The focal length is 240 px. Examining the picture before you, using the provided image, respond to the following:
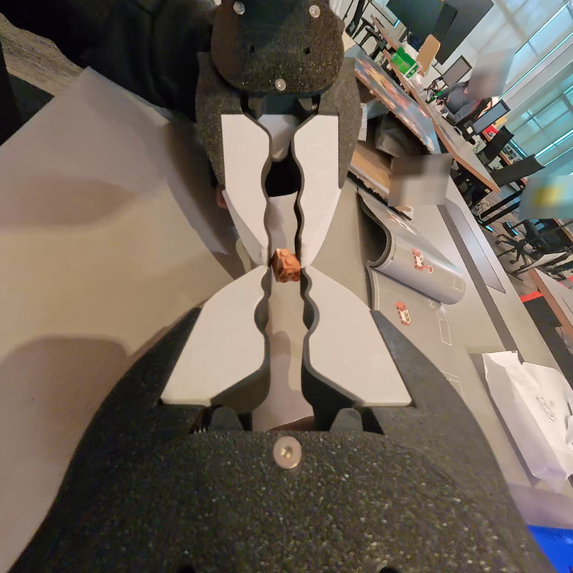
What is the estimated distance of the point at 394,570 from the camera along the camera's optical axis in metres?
0.037

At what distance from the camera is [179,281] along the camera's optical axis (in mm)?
158

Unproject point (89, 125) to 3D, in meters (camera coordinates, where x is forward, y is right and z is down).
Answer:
(0.179, -0.147, -0.120)

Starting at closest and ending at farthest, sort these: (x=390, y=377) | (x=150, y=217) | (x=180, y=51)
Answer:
(x=390, y=377) < (x=150, y=217) < (x=180, y=51)

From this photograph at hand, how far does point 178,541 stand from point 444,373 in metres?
0.283

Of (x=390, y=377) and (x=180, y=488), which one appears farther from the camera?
(x=390, y=377)

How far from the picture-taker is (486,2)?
411.5 cm

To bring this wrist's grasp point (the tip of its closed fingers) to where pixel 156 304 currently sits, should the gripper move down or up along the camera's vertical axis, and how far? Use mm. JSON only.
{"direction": "down", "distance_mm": 20}

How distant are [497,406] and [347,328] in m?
0.314

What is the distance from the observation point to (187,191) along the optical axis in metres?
0.197

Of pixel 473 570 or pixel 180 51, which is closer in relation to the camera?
pixel 473 570

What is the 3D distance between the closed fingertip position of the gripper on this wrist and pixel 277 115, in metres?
0.098

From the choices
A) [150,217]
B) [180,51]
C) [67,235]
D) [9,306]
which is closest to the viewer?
[9,306]

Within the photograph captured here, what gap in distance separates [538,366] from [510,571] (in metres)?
0.503

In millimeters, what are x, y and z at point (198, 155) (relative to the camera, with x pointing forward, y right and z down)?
(223, -82, -122)

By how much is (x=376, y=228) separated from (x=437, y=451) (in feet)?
1.027

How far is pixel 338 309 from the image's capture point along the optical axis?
0.095 metres

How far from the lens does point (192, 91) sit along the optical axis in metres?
0.212

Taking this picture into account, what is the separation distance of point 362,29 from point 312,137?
5300mm

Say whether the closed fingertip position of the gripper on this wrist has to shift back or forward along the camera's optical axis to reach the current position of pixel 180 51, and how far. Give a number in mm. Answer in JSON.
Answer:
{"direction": "forward", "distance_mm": 48}

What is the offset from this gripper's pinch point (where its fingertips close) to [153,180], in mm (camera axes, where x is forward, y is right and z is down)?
(41, -102, -72)

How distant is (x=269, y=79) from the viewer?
0.431 ft

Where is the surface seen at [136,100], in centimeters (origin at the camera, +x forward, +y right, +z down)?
(21.5, -13.4, -16.7)

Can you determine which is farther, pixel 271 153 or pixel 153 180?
pixel 153 180

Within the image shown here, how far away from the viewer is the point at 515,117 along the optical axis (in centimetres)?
495.4

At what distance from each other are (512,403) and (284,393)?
26.9 centimetres

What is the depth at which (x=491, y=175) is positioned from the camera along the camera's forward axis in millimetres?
2439
